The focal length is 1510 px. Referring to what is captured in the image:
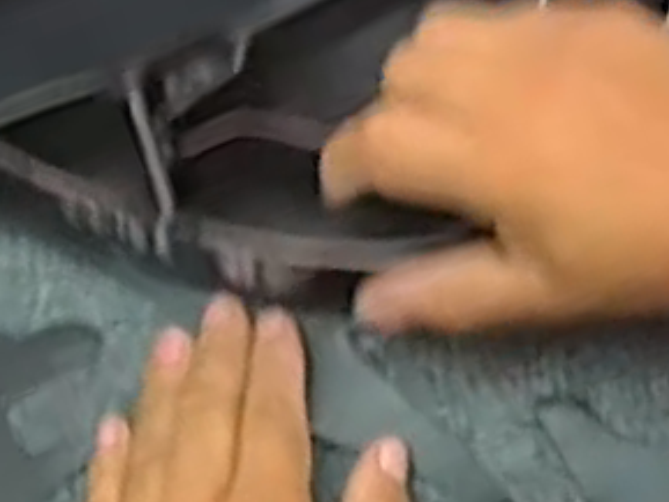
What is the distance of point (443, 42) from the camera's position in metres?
0.434

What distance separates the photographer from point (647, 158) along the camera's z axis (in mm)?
405

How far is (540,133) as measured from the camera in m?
0.411

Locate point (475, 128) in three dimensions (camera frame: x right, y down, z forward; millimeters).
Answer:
(39, -34, 414)

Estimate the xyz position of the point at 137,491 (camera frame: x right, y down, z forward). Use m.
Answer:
(-0.057, 0.071, 0.445)

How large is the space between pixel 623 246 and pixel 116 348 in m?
0.174

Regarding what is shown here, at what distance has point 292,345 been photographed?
1.541 ft

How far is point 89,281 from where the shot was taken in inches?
19.64

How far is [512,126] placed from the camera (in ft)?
1.356

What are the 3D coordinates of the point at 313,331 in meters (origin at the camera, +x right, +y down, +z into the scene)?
(-0.006, 0.026, 0.480)

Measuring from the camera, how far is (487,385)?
1.552ft

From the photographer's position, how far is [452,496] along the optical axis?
0.462 m

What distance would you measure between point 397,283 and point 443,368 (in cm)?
4.6

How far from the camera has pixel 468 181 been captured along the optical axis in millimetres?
411
